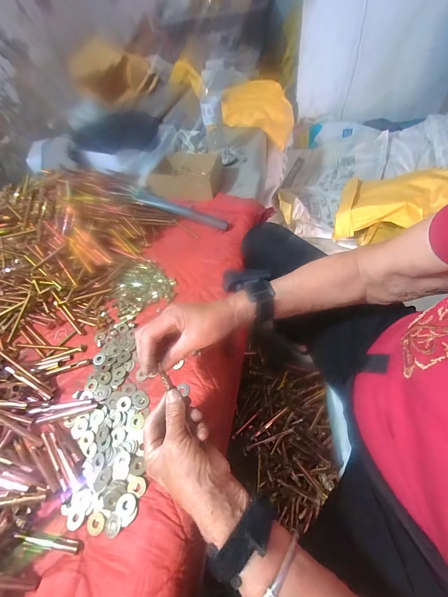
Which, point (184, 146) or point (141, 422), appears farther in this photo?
point (184, 146)

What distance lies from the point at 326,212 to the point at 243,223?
82.7cm

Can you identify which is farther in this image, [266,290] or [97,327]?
[97,327]

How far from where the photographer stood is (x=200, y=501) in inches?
8.96

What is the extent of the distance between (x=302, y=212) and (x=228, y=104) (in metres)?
0.537

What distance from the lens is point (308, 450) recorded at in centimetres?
54.6

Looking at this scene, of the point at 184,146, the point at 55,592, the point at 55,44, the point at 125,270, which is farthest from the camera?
the point at 55,44

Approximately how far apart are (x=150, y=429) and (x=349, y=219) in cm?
107.8

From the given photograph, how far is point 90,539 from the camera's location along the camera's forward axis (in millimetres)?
284

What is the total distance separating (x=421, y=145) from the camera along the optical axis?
4.153 feet

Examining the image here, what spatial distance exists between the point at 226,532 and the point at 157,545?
0.114 m

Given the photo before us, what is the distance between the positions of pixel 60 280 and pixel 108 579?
17.85 inches

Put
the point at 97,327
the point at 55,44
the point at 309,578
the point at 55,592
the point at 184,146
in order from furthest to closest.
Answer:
the point at 55,44 > the point at 184,146 > the point at 97,327 > the point at 55,592 > the point at 309,578

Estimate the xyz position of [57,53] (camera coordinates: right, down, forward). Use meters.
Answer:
(-0.812, -1.199, 1.221)

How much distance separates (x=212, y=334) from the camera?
0.308m

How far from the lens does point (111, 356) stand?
0.428 metres

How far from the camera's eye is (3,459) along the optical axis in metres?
0.323

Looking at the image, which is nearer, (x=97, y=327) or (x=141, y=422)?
(x=141, y=422)

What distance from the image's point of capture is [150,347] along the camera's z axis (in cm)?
29.1

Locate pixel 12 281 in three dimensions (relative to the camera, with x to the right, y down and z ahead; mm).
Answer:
(-445, -36, 526)

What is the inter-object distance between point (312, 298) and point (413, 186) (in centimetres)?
98.3

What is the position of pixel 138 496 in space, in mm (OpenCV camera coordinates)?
(-102, 236, 299)

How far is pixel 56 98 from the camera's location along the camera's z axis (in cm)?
114.6
